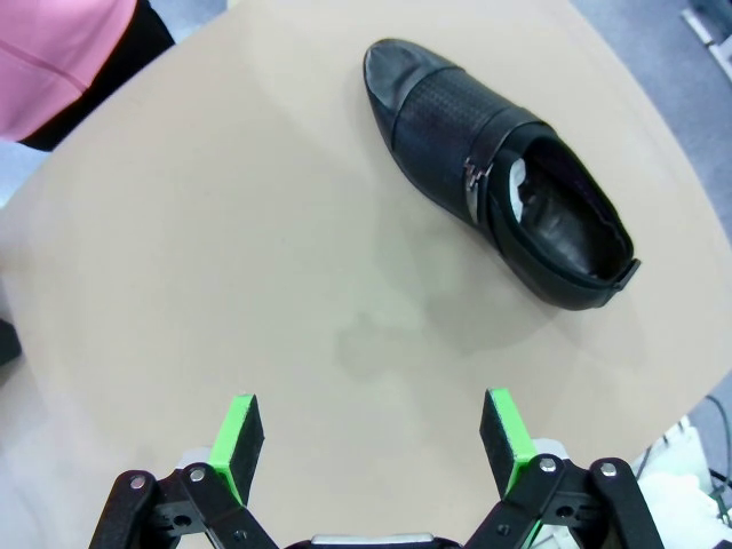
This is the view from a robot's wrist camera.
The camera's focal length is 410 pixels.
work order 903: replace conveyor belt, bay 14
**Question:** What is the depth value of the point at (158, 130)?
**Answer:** 35.4 cm

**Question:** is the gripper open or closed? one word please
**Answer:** open

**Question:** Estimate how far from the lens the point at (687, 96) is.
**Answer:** 116.9 cm

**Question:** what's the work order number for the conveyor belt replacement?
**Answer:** the work order number is 903.

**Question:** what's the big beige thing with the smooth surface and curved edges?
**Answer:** a table top

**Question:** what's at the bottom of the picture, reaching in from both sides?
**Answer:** those are the black and green fingers of a gripper.

